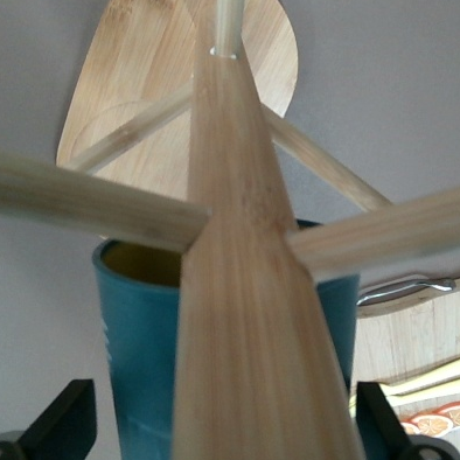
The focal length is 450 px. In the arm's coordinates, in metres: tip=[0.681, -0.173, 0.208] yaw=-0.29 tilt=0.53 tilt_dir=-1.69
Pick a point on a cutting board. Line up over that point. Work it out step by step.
Cutting board: at (411, 334)
Where the gripper would land: (208, 158)
Gap right in the picture ≈ 0.189 m
Gap up in the picture ≈ -0.198 m
Picture right, in the arm's axes = (cos(yaw), sin(yaw)) = (cos(-0.29), sin(-0.29)) = (0.958, -0.286)
Picture up, in the arm's axes = (-sin(yaw), cos(yaw)) = (0.286, 0.958)
Move = gap right × picture right + gap up × picture up = 0.189 × (0.958, -0.286) + (-0.198) × (0.286, 0.958) = (0.124, -0.244) m
New position = tip + move = (0.681, -0.173) + (0.124, -0.244) = (0.805, -0.417) m
Distance to move = √(0.124² + (-0.244)²) = 0.274 m
Lined up already (within 0.02 m)? 0.274 ≥ 0.02, so no
